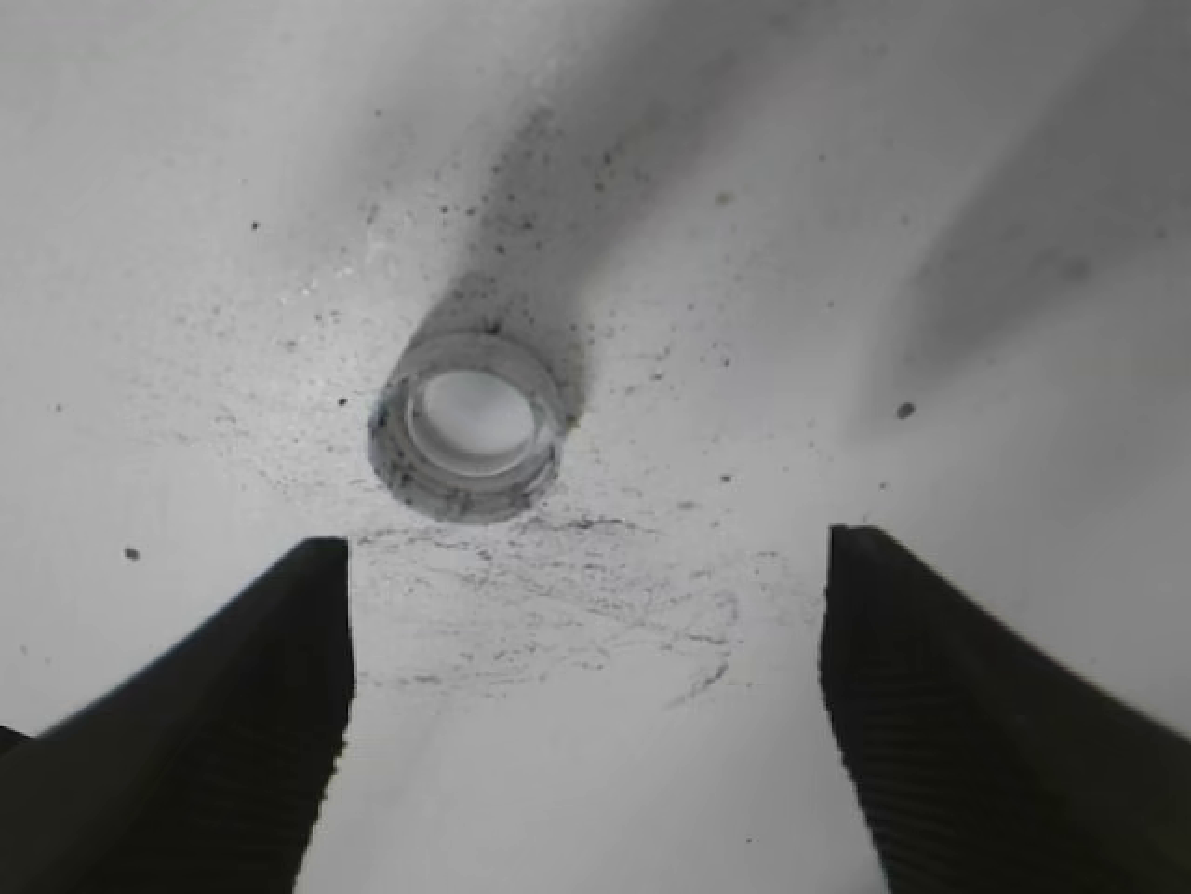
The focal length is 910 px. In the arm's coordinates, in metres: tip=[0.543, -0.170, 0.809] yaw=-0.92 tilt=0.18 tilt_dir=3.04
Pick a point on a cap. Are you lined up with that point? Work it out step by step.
Cap: pixel (469, 429)
Where the gripper would land: (612, 462)
Error right in the picture ≈ -0.024 m
Error up in the picture ≈ 0.005 m
Picture right, in the arm's axes = (cos(yaw), sin(yaw)) = (cos(-0.92), sin(-0.92)) = (0.606, -0.796)
Picture up, in the arm's axes = (-sin(yaw), cos(yaw)) = (0.796, 0.606)
Move = error right × picture right + error up × picture up = -0.024 × (0.606, -0.796) + 0.005 × (0.796, 0.606) = (-0.011, 0.022) m
Target = tip + move = (0.543, -0.170) + (-0.011, 0.022) = (0.532, -0.148) m
Distance to move = √((-0.011)² + 0.022²) = 0.025 m
Lined up (within 0.02 m)? 0.025 ≥ 0.02, so no
